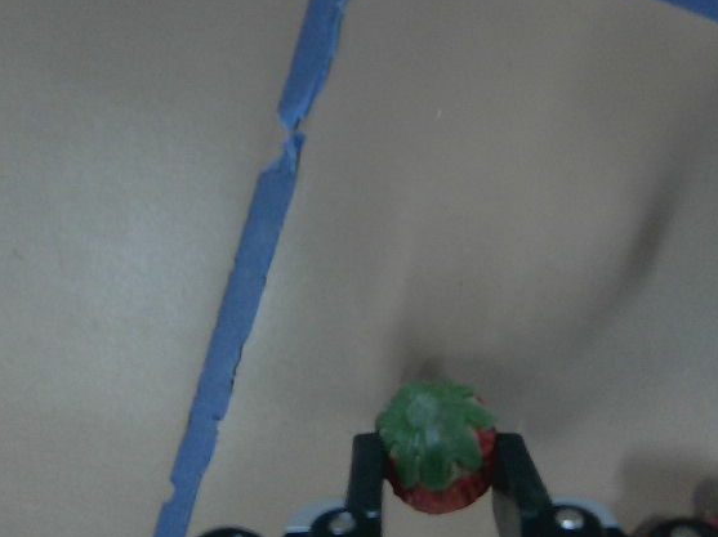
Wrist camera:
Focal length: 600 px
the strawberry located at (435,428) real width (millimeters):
26
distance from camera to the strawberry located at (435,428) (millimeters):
139
